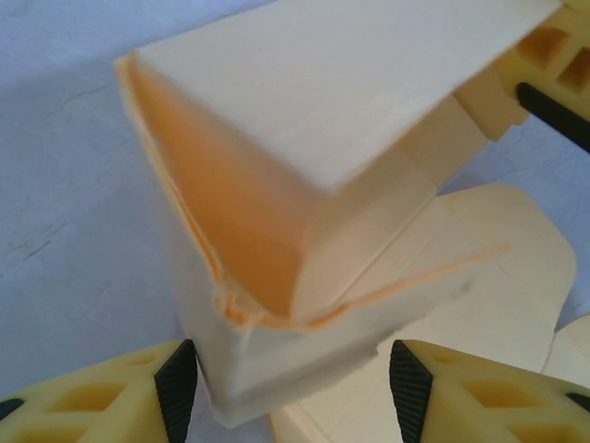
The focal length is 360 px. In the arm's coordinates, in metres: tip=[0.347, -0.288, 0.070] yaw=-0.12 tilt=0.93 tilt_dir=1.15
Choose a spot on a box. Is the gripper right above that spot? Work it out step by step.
Box: at (350, 111)
Where the gripper would land: (242, 367)
Offset right in the picture ≈ -0.015 m (measured parallel to the ground, though from here the point appears right of the landing spot)
Offset up in the picture ≈ 0.028 m
Picture right, in the arm's axes = (cos(yaw), sin(yaw)) = (cos(-0.12), sin(-0.12)) = (0.993, -0.120)
Picture up, in the arm's axes = (-sin(yaw), cos(yaw)) = (0.120, 0.993)
Move = offset right · picture right + offset up · picture up = -0.015 · (0.993, -0.120) + 0.028 · (0.120, 0.993) = (-0.012, 0.030) m
Goal = tip + move = (0.347, -0.288) + (-0.012, 0.030) = (0.335, -0.258) m
Distance to move = √((-0.012)² + 0.030²) = 0.032 m
Lined up (within 0.02 m)? 0.032 ≥ 0.02, so no
